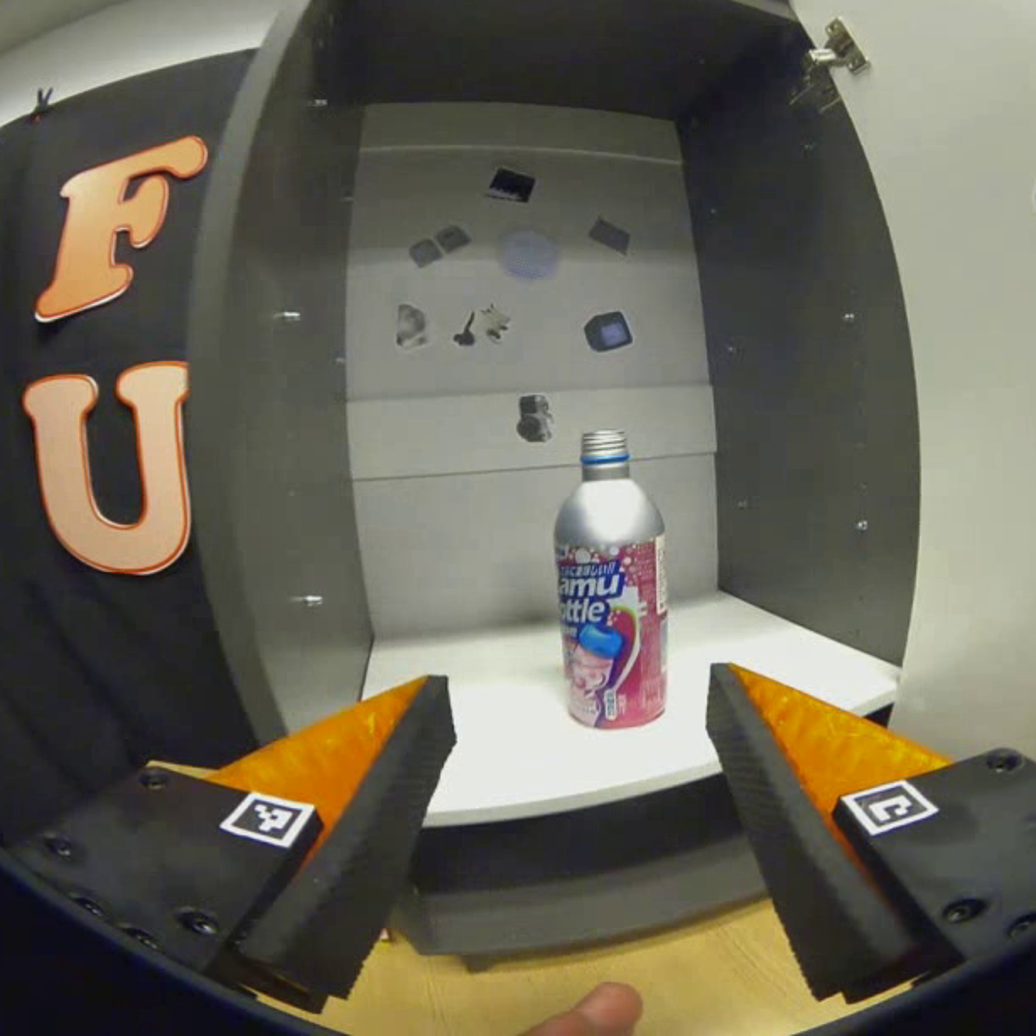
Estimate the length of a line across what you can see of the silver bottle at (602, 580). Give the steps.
Physical size: about 5.8 cm
Endpoints: (557, 583), (665, 576)
Size in the image = sqrt((665 - 557)^2 + (583 - 576)^2) = 108 px
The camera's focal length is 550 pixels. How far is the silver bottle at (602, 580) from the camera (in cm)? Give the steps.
Distance = focal length * physical size / size in the image = 550 * 5.8 / 108 = 29.5 cm
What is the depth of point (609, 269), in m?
0.53
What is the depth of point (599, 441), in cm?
30.0
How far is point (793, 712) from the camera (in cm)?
11.1
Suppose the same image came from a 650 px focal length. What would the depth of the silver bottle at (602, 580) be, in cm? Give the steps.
Distance = focal length * physical size / size in the image = 650 * 5.8 / 108 = 34.9 cm
